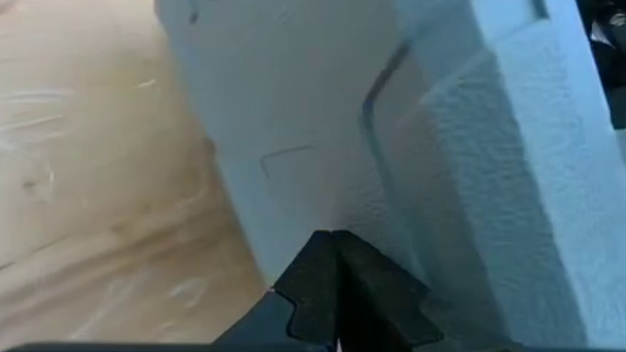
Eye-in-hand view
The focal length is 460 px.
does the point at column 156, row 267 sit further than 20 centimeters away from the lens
nope
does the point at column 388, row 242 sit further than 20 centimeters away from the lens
nope
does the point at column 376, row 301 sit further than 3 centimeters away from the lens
yep
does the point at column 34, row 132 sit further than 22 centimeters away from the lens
nope
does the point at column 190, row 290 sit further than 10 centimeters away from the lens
yep
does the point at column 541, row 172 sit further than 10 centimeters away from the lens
nope
